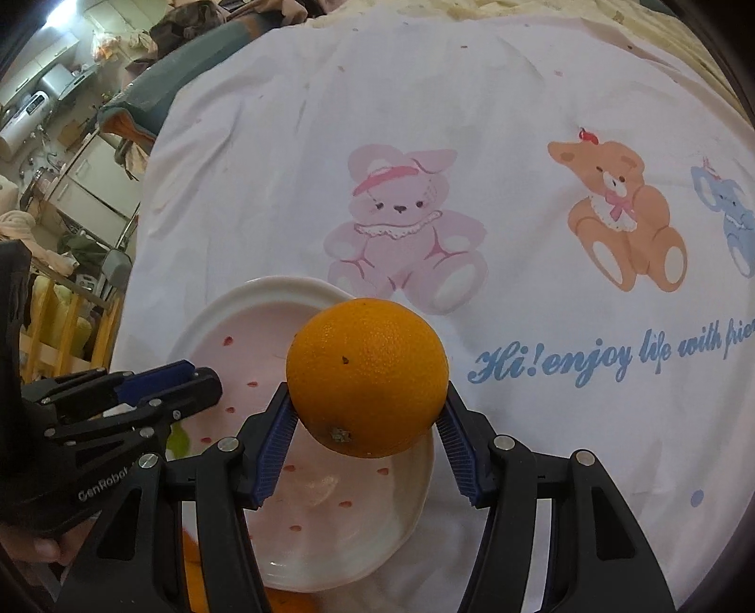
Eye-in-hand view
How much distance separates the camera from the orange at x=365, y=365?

0.095 m

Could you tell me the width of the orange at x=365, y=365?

0.059 m

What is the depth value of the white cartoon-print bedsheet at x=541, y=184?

0.156 m

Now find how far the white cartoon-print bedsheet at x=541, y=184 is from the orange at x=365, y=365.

0.169 m

